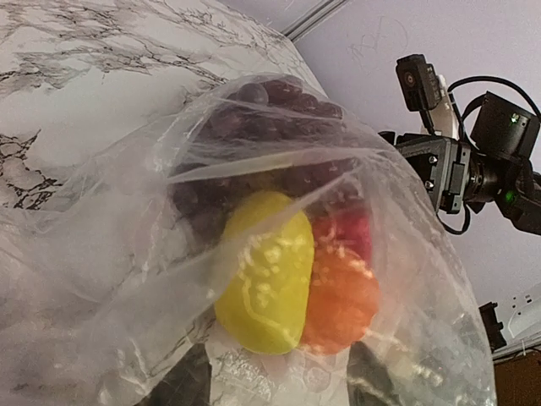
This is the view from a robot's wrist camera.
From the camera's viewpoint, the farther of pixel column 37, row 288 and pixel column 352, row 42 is pixel column 352, row 42.
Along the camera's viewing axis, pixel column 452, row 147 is 207 mm out.
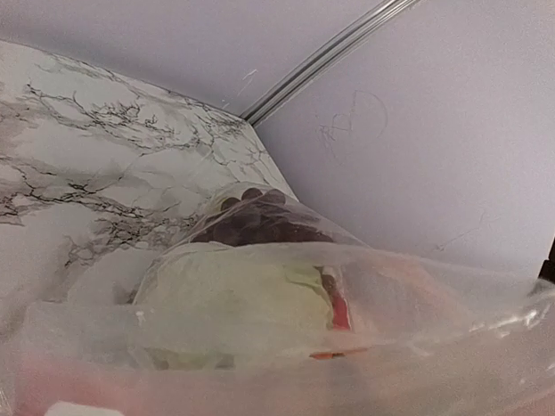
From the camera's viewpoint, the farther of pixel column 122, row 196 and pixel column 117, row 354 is pixel column 122, row 196.
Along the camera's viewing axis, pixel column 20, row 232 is 144 mm out.
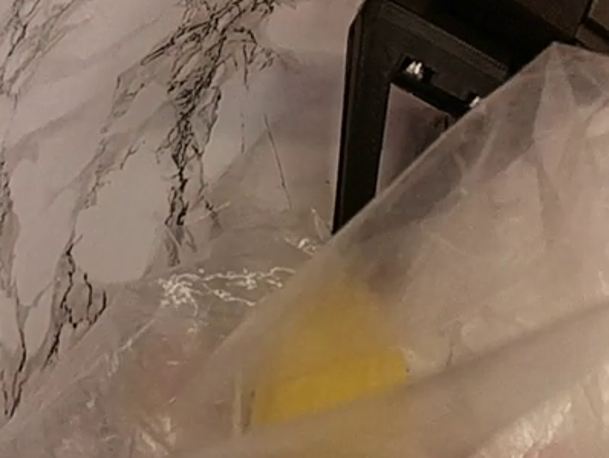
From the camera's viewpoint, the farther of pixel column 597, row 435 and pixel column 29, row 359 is pixel column 29, row 359.
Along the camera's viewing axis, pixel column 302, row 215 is 196 mm out.
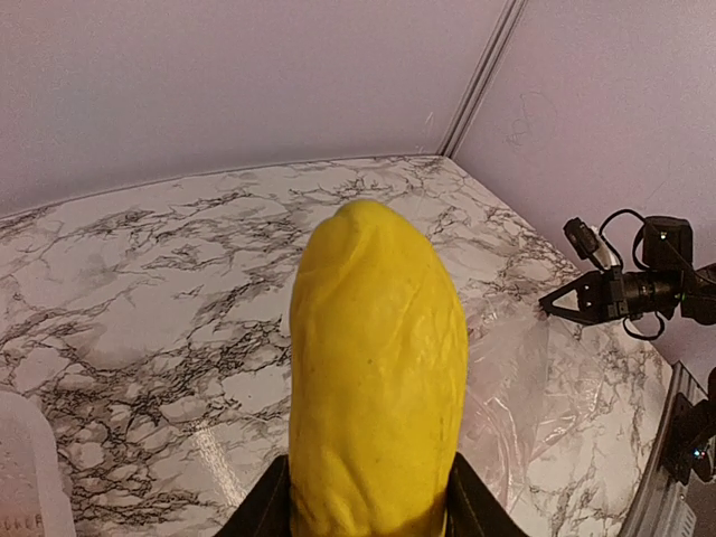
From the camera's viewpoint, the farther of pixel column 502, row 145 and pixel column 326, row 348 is pixel column 502, row 145.
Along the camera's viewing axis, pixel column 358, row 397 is 71 mm out.
